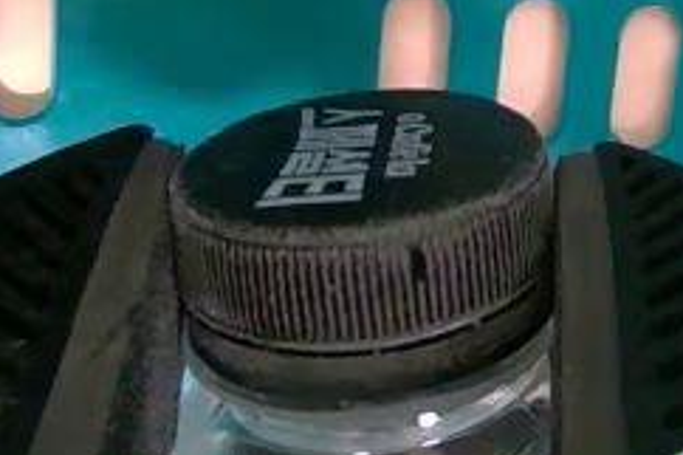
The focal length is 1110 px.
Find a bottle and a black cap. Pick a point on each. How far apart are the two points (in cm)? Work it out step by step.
Bottle: pixel (413, 284), depth ≈ 10.3 cm
Black cap: pixel (357, 230), depth ≈ 10.2 cm
Offset in the image plane ≈ 0.7 cm
Depth offset = 10.3 - 10.2 = 0.1 cm
Distance = sqrt(offset in the image plane^2 + depth offset^2) = sqrt(0.7^2 + 0.1^2) = 0.7 cm
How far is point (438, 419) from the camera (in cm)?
10.8
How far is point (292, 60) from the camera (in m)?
0.162
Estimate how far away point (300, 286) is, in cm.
10.3
